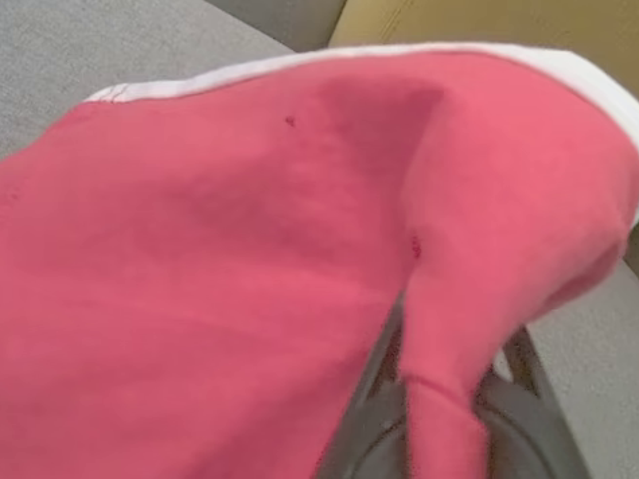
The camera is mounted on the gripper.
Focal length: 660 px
(1) Judge whether pixel (6, 437) lies more than 6 centimetres away from the camera. Return a boolean.
Solution: True
(2) Which has the larger depth value, pixel (51, 22) or pixel (401, 139)? Reply in plain English.
Solution: Pixel (51, 22) is the more distant one.
(3) How far away from the viewer does pixel (223, 143) sit? No need to be exact. Reply in plain English.
Solution: It's about 13 centimetres away.
